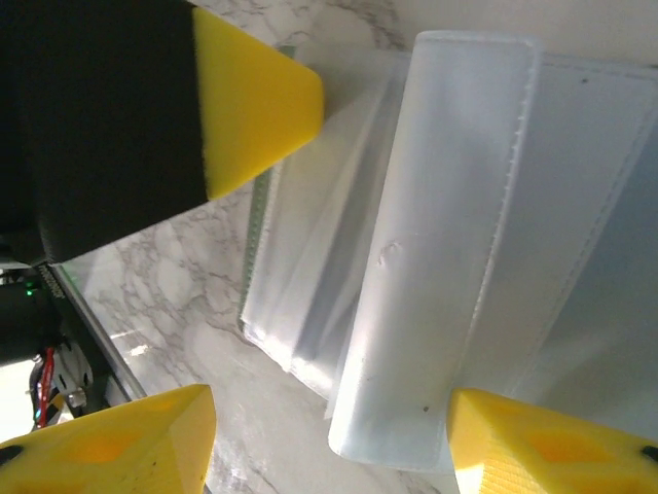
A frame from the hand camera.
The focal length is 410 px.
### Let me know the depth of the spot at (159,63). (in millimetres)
71

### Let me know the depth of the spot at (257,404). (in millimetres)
170

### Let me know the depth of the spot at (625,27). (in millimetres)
80

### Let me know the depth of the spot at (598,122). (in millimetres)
79

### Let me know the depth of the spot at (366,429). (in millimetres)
100

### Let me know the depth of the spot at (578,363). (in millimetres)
89

